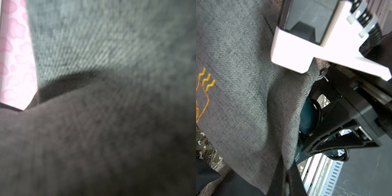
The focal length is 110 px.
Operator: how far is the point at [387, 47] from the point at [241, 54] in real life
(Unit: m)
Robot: 0.126 m
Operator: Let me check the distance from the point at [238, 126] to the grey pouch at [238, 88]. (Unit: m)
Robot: 0.031 m
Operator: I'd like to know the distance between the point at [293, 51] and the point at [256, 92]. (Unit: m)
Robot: 0.041 m
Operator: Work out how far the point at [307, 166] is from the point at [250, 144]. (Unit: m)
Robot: 0.340 m
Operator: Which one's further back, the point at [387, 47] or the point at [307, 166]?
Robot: the point at [307, 166]
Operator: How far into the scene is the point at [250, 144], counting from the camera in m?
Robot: 0.092 m
